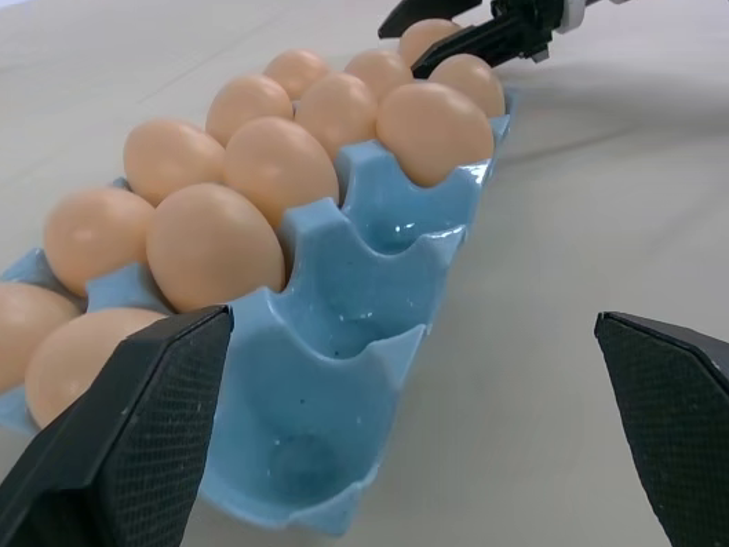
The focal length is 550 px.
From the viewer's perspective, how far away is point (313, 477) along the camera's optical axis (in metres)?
0.139

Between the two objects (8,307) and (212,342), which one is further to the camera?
(8,307)

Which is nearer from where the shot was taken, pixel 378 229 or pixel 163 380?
pixel 163 380

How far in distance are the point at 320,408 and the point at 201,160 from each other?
10.8 cm

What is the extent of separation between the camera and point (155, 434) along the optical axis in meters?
0.068

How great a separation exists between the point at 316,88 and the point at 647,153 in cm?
17.4

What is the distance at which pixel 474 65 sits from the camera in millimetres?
253

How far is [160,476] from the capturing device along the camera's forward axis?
0.228ft

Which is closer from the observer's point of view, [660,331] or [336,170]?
[660,331]

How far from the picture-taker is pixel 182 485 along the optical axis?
7.6cm

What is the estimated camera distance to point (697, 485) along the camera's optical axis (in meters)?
0.070

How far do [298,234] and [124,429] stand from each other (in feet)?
0.385

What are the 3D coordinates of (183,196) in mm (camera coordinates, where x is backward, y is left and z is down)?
(-169, 55, -24)

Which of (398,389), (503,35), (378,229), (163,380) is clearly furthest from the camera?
(503,35)

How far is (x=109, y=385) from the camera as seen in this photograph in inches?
2.68

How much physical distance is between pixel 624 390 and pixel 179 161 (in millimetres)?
169

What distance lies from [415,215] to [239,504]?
0.408 ft

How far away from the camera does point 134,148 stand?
0.206 meters

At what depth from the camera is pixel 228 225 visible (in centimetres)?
16.5

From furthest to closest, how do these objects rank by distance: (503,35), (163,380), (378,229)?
(503,35)
(378,229)
(163,380)

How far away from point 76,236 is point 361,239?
90 millimetres

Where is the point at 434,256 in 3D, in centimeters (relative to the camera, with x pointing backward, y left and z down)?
(-17.2, -2.2, -0.5)

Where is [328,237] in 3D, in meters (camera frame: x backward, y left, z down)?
(-0.177, 0.011, -0.011)
